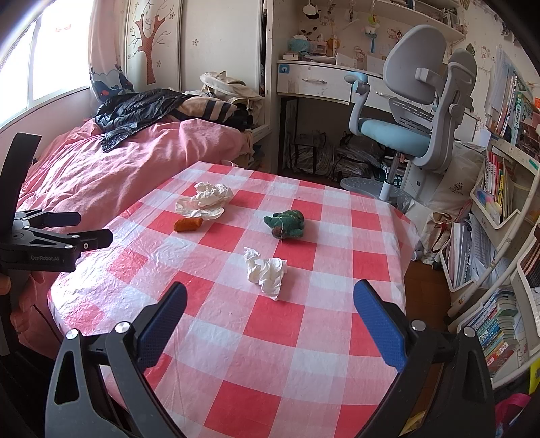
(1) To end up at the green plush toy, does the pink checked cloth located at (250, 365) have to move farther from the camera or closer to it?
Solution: farther
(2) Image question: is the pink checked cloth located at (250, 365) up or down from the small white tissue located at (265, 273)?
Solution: down
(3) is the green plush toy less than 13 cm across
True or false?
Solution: True
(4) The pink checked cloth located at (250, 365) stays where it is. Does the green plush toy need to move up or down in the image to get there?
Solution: down
